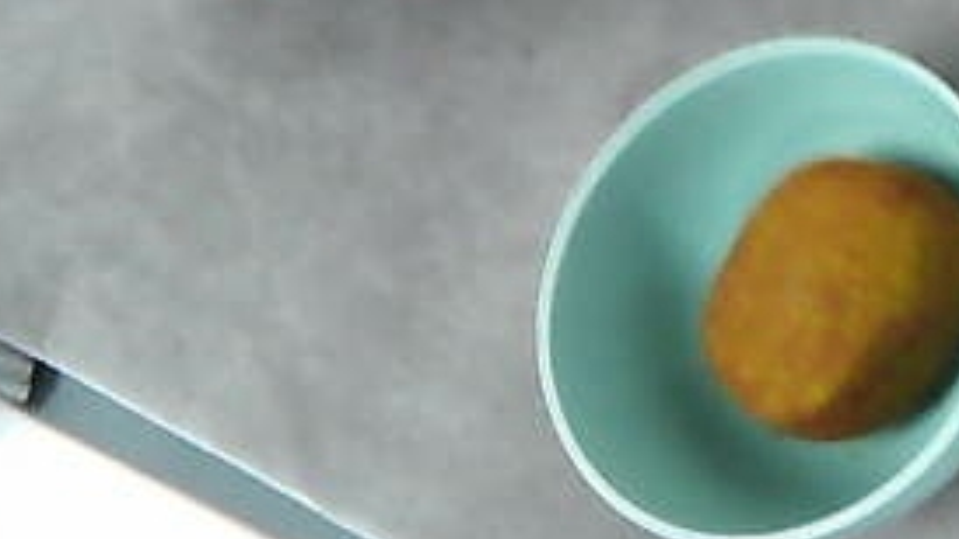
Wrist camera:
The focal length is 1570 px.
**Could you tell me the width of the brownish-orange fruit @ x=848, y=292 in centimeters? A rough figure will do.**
6cm

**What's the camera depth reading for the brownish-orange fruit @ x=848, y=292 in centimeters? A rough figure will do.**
35cm

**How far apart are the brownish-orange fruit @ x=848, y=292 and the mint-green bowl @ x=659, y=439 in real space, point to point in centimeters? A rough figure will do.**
6cm

